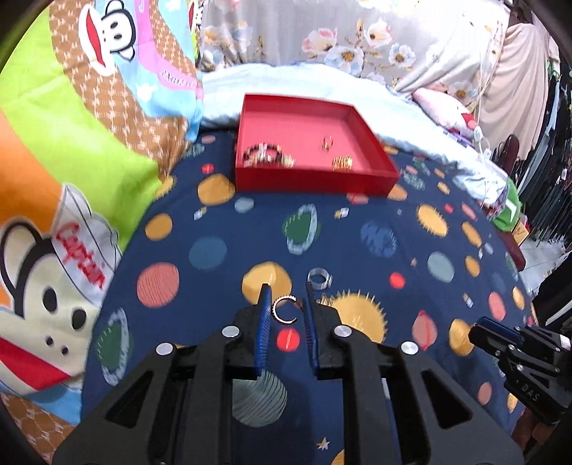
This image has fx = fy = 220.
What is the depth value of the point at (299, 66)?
around 93.8 centimetres
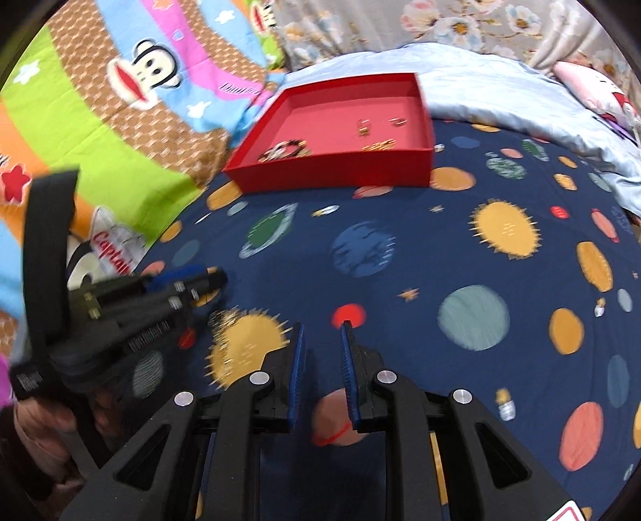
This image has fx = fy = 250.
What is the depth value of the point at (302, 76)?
around 69.0 centimetres
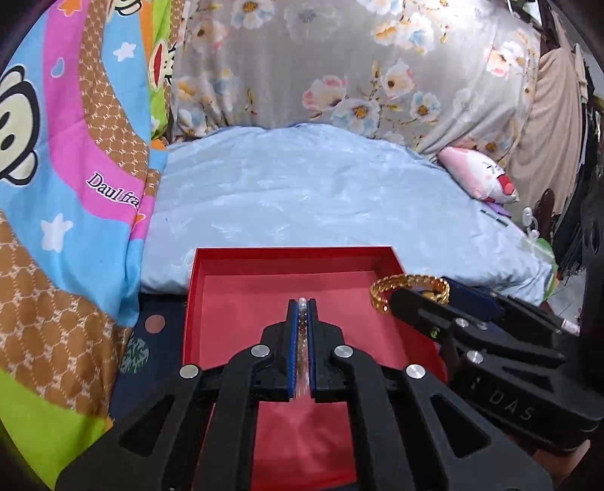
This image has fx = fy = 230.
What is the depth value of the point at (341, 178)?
around 60.0 centimetres
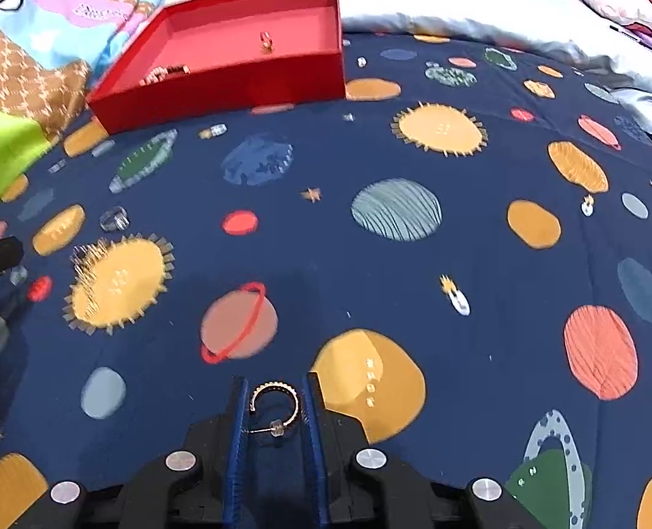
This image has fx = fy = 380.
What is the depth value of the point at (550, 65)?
around 37.7 centimetres
